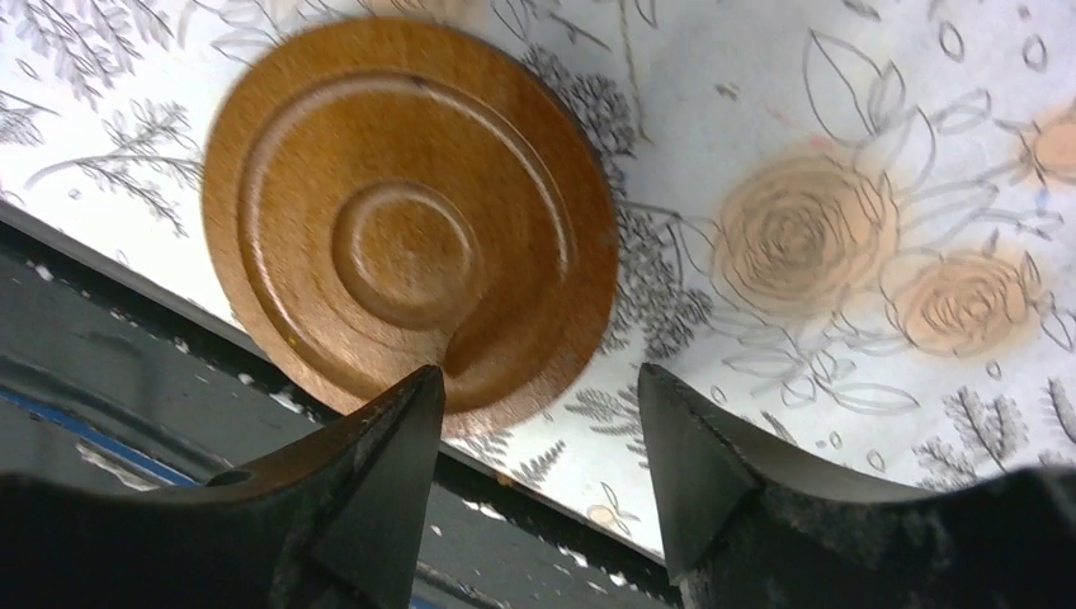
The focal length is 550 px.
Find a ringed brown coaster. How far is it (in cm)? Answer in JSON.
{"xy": [409, 202], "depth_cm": 13.8}
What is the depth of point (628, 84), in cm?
12.1
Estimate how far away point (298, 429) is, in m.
0.183
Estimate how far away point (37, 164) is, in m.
0.159
